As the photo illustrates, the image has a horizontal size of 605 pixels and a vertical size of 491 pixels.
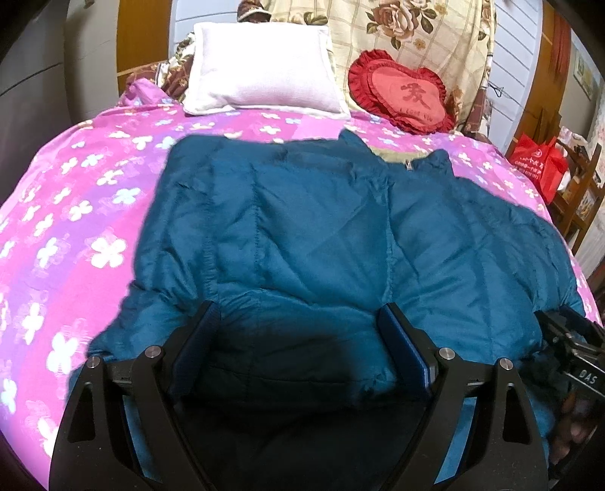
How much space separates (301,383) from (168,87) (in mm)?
807

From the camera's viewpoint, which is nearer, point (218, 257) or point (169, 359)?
point (169, 359)

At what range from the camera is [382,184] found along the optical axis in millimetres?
150

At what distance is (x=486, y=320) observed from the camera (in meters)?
0.096

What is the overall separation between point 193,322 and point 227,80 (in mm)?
561

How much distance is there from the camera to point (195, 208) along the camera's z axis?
12.6 centimetres

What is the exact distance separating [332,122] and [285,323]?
488 millimetres

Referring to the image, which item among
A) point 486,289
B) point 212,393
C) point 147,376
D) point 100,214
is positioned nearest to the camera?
point 147,376

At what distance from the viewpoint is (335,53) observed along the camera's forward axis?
0.590 m

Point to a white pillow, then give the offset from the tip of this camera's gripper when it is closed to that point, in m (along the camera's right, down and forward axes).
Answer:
(265, 68), offset (-0.085, -0.475, 0.315)

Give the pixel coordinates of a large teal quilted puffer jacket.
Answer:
(314, 234)

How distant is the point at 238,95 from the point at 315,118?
190mm

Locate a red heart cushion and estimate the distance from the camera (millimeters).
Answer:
[405,94], 642 millimeters

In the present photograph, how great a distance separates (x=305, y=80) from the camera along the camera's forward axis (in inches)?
19.08

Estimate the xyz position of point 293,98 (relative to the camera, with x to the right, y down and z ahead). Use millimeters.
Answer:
(-15, -368, 491)

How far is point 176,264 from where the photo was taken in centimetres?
10.9

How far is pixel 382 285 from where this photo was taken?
0.113 m

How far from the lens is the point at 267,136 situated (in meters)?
0.357

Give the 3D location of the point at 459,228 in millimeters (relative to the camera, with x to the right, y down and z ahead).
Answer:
(108, -13, 132)

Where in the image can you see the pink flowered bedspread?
[76,212]

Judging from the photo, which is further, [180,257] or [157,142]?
[157,142]
